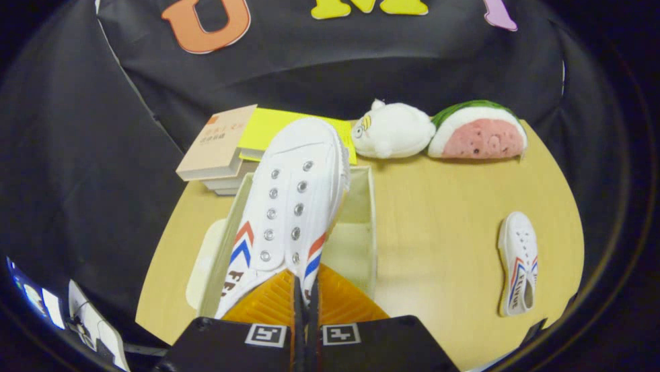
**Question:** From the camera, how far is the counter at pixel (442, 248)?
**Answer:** Roughly 13.4 in.

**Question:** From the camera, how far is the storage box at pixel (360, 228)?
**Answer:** Roughly 15.7 in.

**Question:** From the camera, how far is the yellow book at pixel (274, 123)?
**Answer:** Roughly 18.9 in.

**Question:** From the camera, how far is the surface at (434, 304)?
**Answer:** Roughly 10.8 in.

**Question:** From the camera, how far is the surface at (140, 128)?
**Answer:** Roughly 22.3 in.

